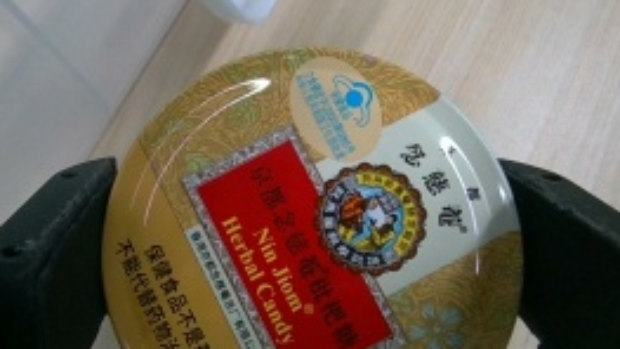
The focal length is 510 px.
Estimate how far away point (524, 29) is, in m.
0.178
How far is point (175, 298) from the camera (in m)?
0.078
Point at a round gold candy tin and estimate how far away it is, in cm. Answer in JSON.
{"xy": [314, 236], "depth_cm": 7.7}
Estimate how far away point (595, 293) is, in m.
0.071
